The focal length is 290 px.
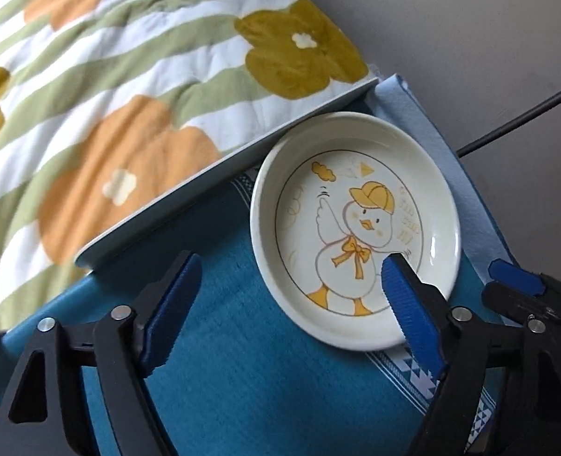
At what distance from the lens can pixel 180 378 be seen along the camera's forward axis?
0.156 metres

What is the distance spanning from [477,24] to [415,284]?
58.8cm

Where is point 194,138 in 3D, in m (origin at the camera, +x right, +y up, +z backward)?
(-0.124, 0.125, -0.382)

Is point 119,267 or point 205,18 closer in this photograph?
point 119,267

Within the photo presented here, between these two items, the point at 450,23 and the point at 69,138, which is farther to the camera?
the point at 450,23

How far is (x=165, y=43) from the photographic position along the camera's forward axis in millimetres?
386

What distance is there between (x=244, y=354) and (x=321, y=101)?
0.403 m

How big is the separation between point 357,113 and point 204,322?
18.8cm

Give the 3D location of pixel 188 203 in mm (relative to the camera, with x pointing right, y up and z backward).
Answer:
(-62, 15, -186)

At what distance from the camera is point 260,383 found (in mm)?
170

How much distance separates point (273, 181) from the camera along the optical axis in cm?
18.8

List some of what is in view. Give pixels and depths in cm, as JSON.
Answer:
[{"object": "blue patterned cloth", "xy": [246, 384], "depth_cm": 16.7}, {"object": "yellow duck drawing", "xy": [355, 228], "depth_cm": 21.0}, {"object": "flowered quilt", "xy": [83, 82], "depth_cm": 32.0}]

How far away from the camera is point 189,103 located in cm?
38.4

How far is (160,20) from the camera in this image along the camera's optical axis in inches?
15.38

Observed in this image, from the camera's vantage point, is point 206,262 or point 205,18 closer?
point 206,262

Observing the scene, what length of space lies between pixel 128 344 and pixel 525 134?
2.275 feet

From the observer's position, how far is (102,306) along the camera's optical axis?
0.524 feet

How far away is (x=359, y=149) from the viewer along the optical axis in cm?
22.1
